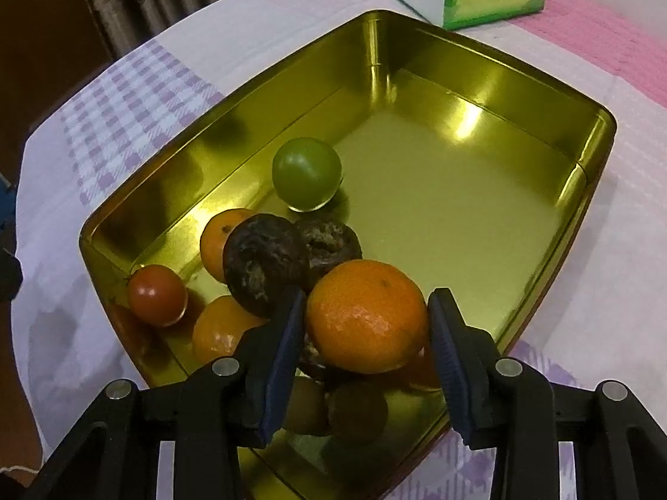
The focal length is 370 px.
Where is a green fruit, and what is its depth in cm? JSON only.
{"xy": [308, 170], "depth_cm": 17.4}
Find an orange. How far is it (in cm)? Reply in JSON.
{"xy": [368, 320], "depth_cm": 9.8}
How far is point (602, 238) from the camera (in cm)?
17.6
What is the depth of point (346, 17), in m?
0.318
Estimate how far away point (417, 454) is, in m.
0.089
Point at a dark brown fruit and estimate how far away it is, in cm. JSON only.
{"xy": [265, 253], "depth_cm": 12.7}
